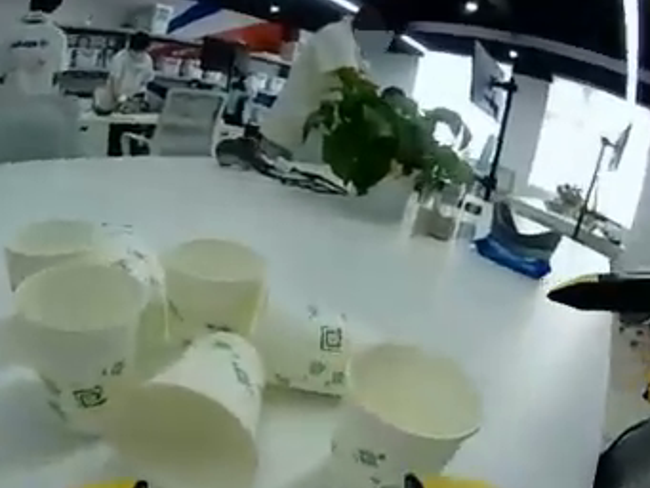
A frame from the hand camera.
the tipped cup at (197, 414) distance from lens: 163 mm
front-most of point (161, 6), the potted plant at (378, 142): the potted plant at (378, 142)
nearer item, point (128, 300) vs point (231, 69): point (128, 300)
viewer distance to point (206, 323): 242 mm
depth of point (288, 193): 944 mm
Euclidean the tipped cup at (197, 414)–the potted plant at (378, 142): 715 mm
